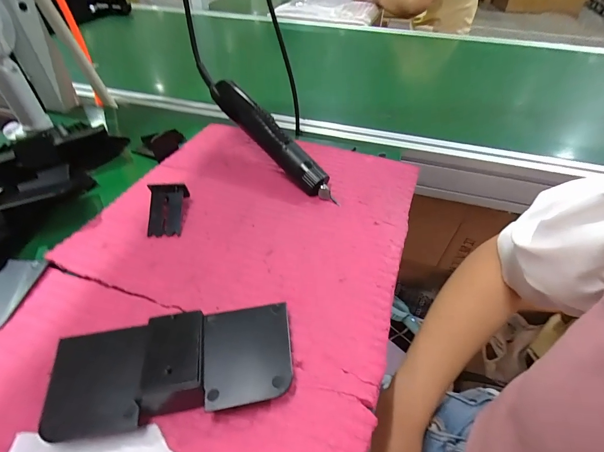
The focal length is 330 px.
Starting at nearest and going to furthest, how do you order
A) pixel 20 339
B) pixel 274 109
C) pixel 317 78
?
pixel 20 339, pixel 317 78, pixel 274 109

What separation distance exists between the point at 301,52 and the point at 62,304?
975mm

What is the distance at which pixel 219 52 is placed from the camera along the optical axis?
4.106 ft

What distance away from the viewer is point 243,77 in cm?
138.3

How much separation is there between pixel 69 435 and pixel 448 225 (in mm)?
872

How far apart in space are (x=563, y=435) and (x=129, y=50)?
4.678ft

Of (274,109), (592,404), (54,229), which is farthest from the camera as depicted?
(274,109)

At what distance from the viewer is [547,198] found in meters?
0.306

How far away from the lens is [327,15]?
1.003 meters

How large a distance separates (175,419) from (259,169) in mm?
294

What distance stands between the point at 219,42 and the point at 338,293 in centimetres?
120.2

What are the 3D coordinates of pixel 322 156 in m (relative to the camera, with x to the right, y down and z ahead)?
(0.028, -0.095, 0.448)

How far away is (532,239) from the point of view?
0.269 meters

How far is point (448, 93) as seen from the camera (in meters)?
1.126

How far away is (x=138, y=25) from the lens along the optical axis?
1.064 metres

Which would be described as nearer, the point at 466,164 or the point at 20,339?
the point at 20,339

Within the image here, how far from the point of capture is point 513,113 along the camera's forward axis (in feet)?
4.029

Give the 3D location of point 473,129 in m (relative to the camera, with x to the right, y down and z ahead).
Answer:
(0.669, -0.378, 1.279)

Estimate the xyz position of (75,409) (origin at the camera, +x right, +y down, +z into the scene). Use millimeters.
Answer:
(-142, 115, 205)

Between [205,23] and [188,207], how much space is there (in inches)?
39.14

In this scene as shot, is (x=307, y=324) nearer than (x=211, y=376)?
No

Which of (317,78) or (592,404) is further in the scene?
(317,78)

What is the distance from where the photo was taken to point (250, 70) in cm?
132.3
